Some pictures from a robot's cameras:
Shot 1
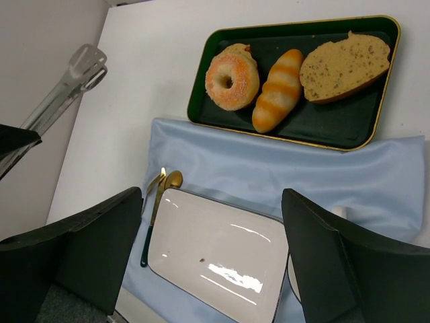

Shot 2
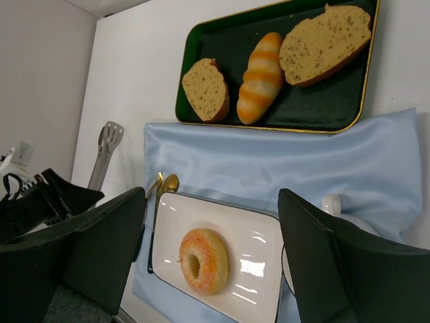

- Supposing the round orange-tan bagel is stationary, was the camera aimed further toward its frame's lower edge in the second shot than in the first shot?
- no
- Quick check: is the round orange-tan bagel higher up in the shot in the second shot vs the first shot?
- no
